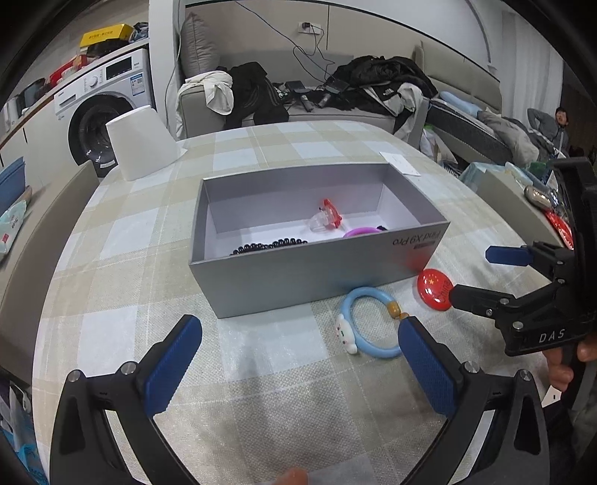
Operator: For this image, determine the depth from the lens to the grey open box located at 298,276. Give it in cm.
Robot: About 14 centimetres.
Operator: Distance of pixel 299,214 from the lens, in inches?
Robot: Approximately 9 inches.
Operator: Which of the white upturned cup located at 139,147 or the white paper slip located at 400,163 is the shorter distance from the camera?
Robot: The white upturned cup is closest.
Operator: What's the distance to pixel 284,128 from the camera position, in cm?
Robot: 46 centimetres.
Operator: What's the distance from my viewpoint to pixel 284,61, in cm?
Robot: Its depth is about 111 centimetres.
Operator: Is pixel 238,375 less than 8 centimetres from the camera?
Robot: no
